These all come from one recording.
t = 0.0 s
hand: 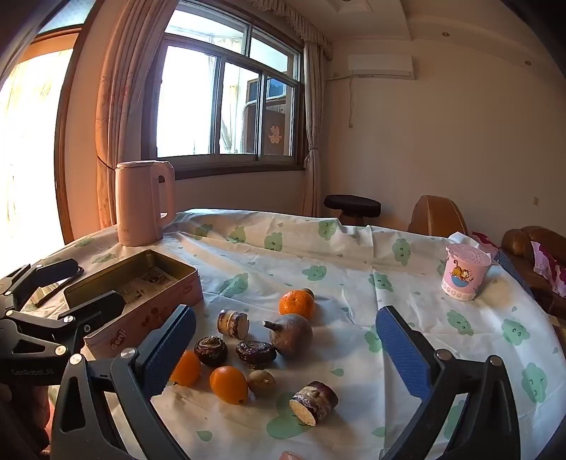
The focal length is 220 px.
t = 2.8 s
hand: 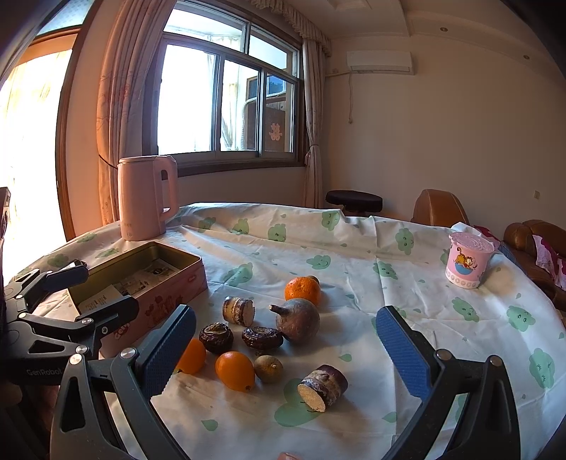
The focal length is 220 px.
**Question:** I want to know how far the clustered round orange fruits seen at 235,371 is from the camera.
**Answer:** 157mm.

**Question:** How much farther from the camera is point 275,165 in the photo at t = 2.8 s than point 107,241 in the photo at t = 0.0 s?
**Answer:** 1556mm.

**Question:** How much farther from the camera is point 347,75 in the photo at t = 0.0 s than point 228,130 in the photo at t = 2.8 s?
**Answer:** 418mm.

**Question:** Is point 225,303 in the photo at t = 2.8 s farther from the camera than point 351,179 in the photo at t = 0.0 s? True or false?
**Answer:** False.

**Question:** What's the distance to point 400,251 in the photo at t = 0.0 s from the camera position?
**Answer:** 422mm.

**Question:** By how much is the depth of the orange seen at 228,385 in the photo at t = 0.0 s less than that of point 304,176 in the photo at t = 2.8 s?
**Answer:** 2291mm.

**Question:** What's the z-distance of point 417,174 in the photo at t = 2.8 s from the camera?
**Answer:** 2009mm.

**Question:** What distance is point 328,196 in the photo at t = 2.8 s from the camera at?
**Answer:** 2157mm.

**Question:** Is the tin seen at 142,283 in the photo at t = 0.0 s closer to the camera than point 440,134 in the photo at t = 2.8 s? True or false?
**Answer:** True.

